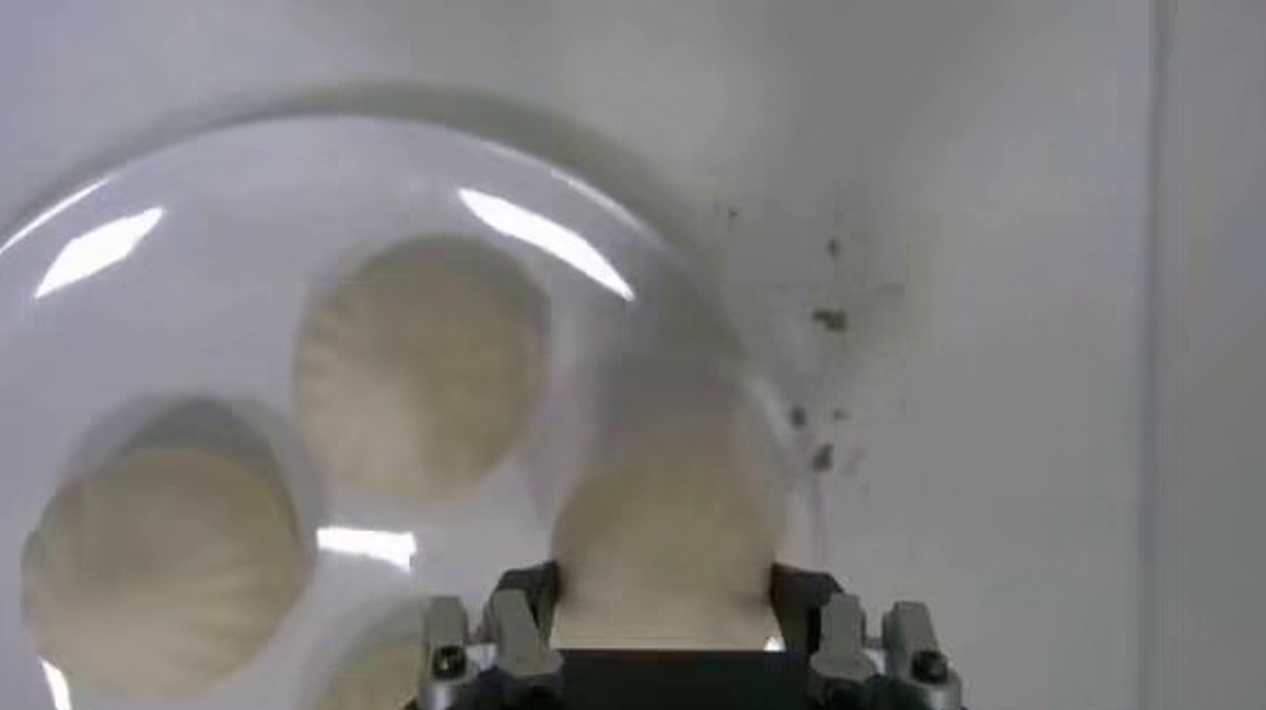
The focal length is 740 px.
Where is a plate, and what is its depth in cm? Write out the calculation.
Position in the image: (122, 315)
Opposite edges: (139, 159), (362, 629)
Size in pixels = sqrt((362 - 139)^2 + (629 - 159)^2) = 520 px
Real size ≈ 17.0 cm
Distance from the camera = focal length * real size / size in pixels = 740 * 17.0 / 520 = 24.2 cm
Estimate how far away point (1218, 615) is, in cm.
31.5
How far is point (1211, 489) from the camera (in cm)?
31.4
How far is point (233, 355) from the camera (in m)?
0.247
